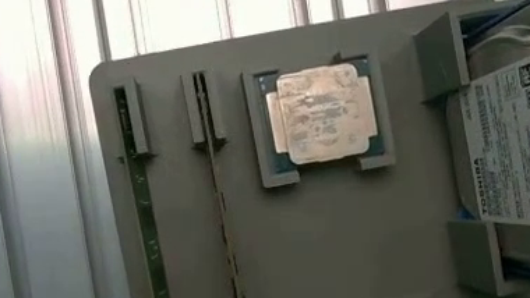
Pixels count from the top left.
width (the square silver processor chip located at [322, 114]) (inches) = 2
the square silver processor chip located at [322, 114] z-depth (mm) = 256
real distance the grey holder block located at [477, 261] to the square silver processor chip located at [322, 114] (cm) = 10
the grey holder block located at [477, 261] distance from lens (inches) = 10
